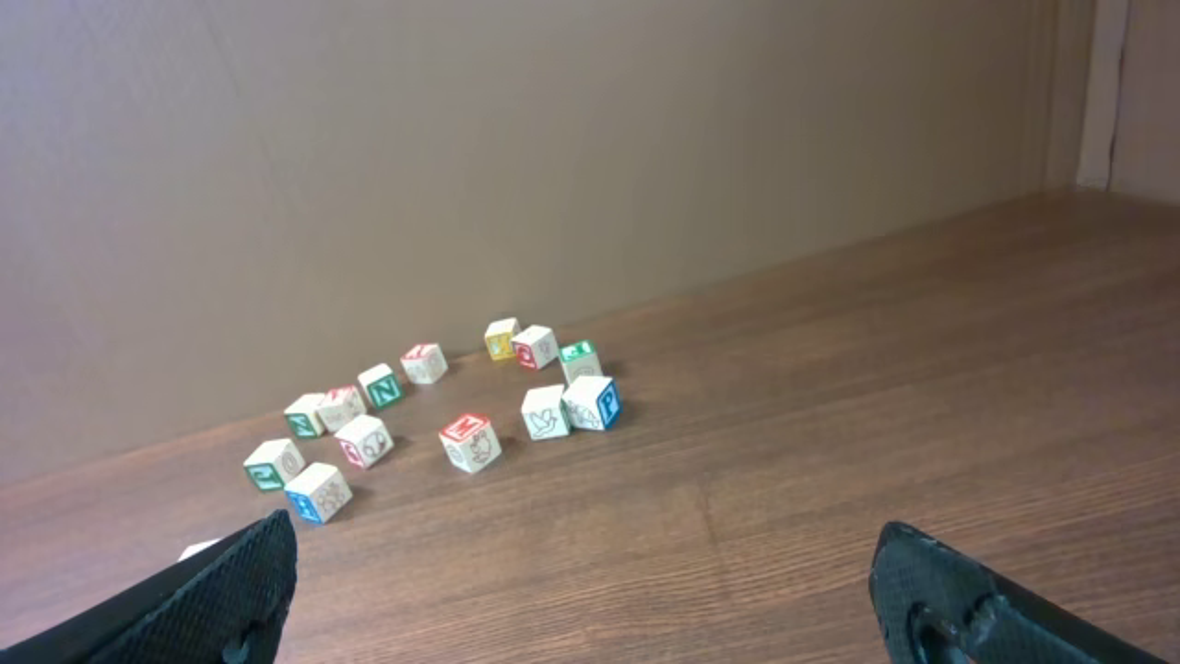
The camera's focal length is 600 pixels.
Q: After rotating the image a quarter turn to the left, would the white-and-green cube at pixel (579, 356) sit below or above the airplane cube at pixel (318, 489)?
(a) below
(b) above
A: (b)
Q: Which direction, as seen by the camera, would carry the airplane cube at pixel (318, 489) away from the white-and-green cube at pixel (579, 356) rather than toward it: right or left?
(a) right
(b) left
A: (b)
